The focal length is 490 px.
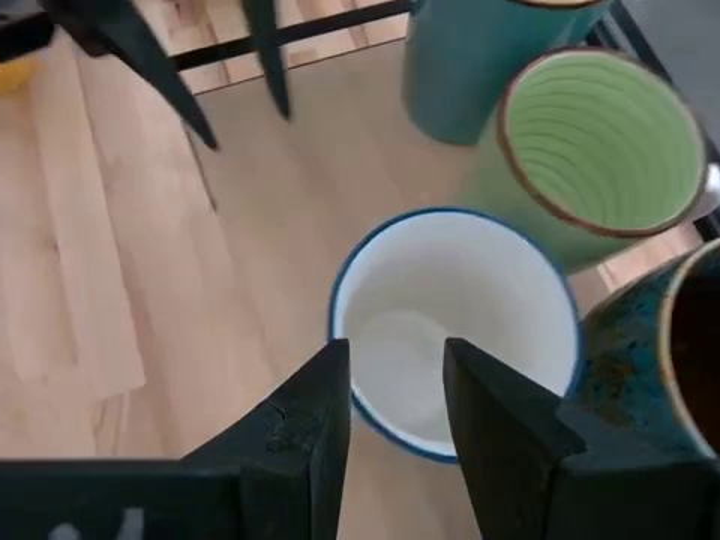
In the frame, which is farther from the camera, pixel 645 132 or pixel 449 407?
pixel 645 132

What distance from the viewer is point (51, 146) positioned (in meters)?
0.440

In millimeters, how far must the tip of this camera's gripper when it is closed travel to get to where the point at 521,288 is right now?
84

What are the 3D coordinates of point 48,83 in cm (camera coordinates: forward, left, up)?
(46.1, 29.6, 17.8)

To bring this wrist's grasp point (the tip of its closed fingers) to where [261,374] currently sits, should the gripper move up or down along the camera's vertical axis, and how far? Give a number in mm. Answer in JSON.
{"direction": "down", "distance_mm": 65}

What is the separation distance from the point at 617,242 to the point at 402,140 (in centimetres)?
15.7

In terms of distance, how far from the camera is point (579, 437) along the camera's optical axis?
0.207 feet

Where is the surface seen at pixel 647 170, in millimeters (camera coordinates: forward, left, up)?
(215, -126, 44)

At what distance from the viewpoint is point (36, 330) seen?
38.7 cm

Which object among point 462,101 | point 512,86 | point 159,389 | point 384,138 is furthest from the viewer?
point 159,389

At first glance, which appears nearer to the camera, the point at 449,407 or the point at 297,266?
the point at 449,407

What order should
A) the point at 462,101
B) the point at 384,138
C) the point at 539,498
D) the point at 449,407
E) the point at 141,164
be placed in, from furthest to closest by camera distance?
the point at 141,164 > the point at 384,138 > the point at 462,101 > the point at 449,407 > the point at 539,498

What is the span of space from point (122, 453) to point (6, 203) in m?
0.240

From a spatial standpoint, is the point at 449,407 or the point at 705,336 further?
the point at 705,336

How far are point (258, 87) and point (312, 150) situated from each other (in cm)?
5.6

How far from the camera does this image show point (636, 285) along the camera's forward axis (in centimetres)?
19.1

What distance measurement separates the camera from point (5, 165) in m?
0.430

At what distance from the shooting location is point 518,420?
6.9 centimetres

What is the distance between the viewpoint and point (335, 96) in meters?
0.311

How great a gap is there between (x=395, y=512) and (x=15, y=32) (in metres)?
0.273

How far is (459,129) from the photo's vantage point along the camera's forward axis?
29.2 centimetres

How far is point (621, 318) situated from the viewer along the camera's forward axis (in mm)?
185

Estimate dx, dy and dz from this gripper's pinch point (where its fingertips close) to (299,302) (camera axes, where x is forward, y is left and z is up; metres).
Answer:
(0.156, 0.043, 0.002)

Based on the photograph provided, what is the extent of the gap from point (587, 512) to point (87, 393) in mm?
405

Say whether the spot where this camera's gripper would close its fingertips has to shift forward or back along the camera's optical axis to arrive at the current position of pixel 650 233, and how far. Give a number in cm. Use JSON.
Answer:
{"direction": "forward", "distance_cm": 7.3}

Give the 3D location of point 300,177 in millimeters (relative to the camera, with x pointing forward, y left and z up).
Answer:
(290, 35, 55)

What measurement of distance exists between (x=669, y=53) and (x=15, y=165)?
2.014 metres
